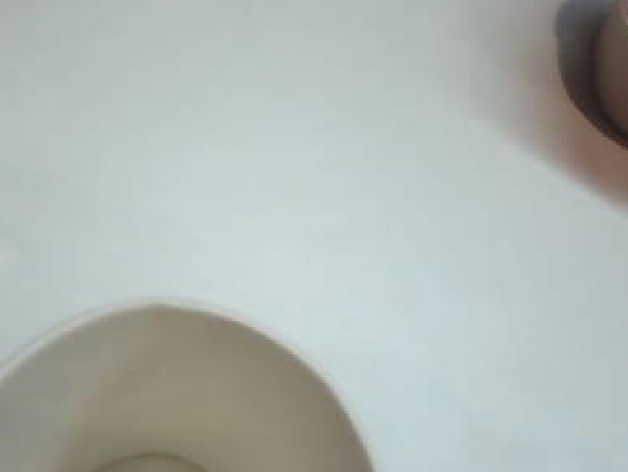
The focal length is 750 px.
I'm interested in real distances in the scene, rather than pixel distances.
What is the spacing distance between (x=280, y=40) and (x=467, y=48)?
0.266ft

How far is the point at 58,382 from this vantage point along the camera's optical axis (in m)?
0.139

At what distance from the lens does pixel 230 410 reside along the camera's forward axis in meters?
0.161

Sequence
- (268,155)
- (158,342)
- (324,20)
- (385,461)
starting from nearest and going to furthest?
(158,342) → (385,461) → (268,155) → (324,20)

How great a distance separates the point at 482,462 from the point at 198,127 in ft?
0.480

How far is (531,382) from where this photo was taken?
24.7 centimetres

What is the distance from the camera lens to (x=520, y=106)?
12.14 inches

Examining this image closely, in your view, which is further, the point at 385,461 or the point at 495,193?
the point at 495,193

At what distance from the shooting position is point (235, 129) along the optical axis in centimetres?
26.8

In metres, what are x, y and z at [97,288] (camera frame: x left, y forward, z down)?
(0.066, 0.226, 0.016)

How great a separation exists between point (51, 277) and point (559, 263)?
17.6 cm

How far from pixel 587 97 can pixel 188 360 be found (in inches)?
9.28

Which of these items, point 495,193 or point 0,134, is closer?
point 0,134

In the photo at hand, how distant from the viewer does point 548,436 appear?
23.9cm

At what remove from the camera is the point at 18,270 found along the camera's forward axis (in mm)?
222

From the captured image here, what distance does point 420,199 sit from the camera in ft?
0.894

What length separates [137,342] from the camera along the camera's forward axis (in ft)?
0.474

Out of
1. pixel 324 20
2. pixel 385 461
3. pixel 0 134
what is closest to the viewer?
pixel 385 461

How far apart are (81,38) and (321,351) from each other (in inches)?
5.60

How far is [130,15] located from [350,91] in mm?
87

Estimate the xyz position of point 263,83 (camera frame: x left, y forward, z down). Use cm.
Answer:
(1.9, 28.2, -5.7)

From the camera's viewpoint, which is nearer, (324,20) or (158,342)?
(158,342)

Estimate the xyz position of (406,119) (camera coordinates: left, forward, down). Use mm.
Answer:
(-36, 290, -45)
